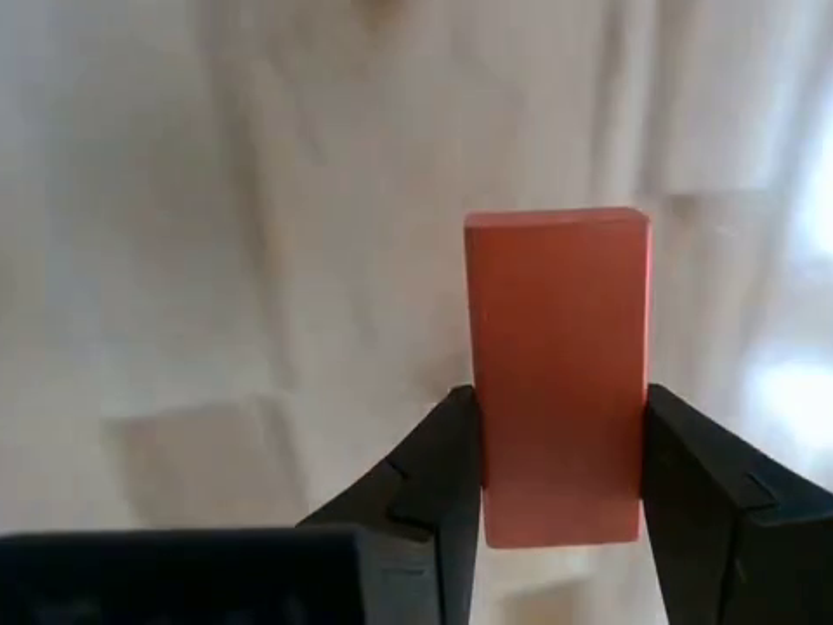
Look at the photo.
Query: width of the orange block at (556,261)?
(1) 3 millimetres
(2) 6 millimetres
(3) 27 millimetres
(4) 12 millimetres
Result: (3) 27 millimetres
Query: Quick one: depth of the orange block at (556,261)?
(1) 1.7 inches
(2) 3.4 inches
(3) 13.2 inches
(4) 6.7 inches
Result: (2) 3.4 inches
